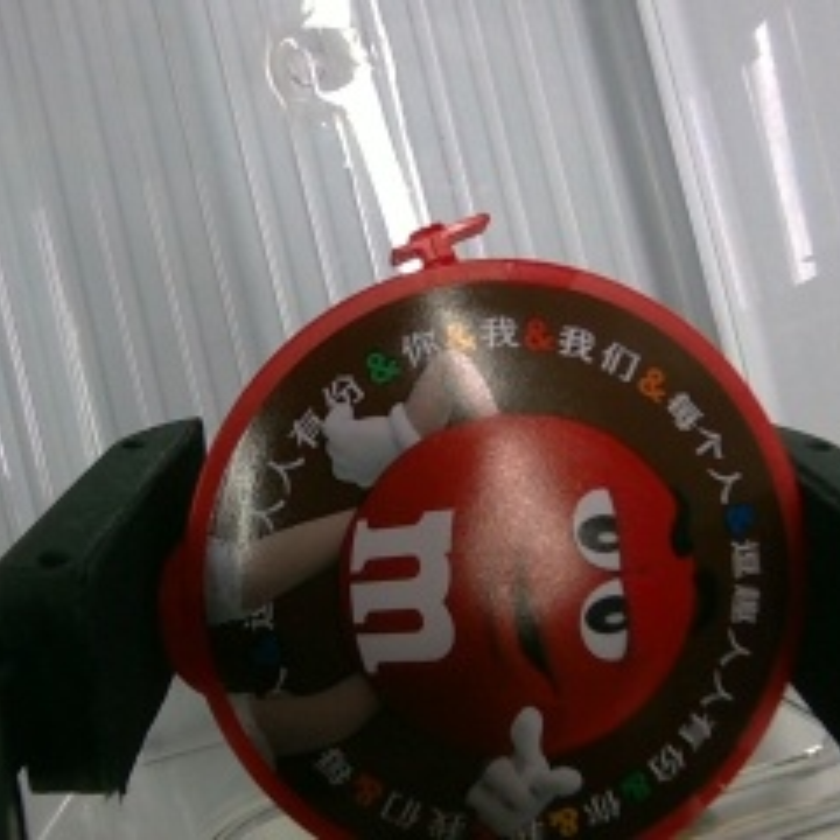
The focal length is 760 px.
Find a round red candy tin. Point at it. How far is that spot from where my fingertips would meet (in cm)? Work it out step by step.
Where the fingertips would meet: at (461, 463), depth ≈ 11.2 cm
Round red candy tin: at (488, 579), depth ≈ 6.4 cm
Ahead = object depth - fingertip depth = 6.4 - 11.2 = -4.8 cm
Right of the fingertips ≈ -0.1 cm
Down from the fingertips ≈ 0.7 cm
Total distance = sqrt(ahead^2 + right^2 + down^2) = sqrt((-4.8)^2 + (-0.1)^2 + 0.7^2) = 4.9 cm
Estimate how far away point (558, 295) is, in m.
0.067
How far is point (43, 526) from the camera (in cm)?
6.9
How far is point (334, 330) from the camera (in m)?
0.066
